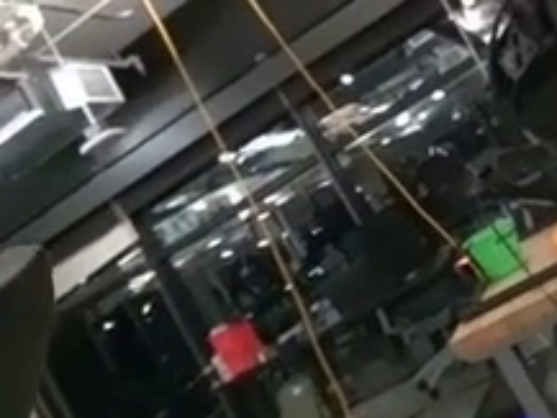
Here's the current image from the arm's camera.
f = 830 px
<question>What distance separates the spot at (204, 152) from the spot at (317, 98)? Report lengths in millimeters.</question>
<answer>I'd say 822 mm.</answer>
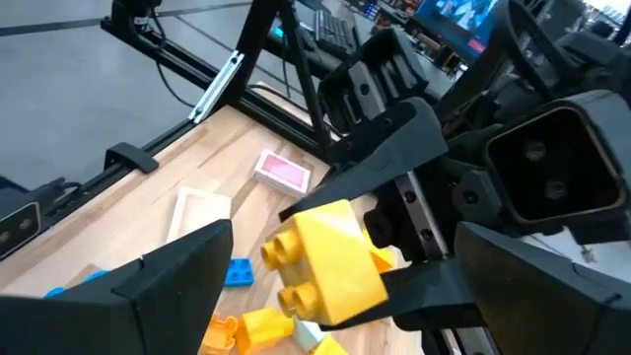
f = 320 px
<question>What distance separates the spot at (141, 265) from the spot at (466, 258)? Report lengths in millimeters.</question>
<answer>I'd say 91 mm.</answer>
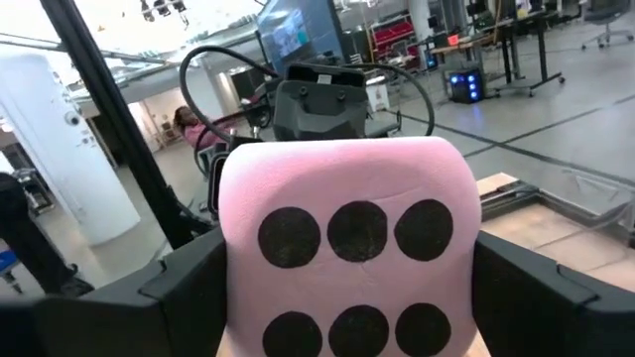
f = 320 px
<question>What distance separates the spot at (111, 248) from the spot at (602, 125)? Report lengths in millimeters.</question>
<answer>I'd say 5262 mm.</answer>
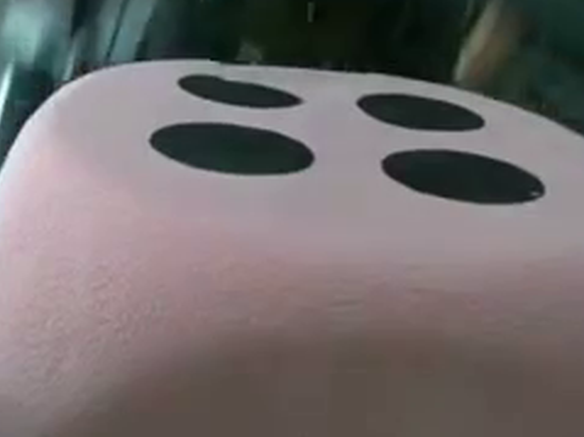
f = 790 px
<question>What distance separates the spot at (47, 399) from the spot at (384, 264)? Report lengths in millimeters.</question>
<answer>I'd say 28 mm.</answer>
